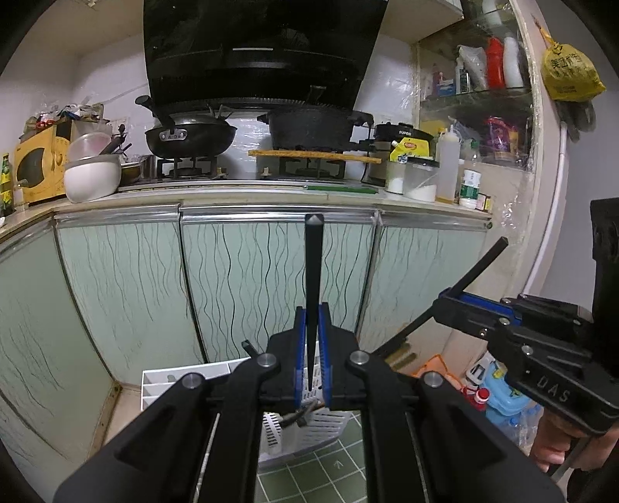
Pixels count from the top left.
* **camera-to-pixel <398, 152> distance:** 29.8 inches
* **pixel <450, 105> distance to camera:** 29.1 inches
* **pixel <419, 392> depth estimate:** 2.5 inches
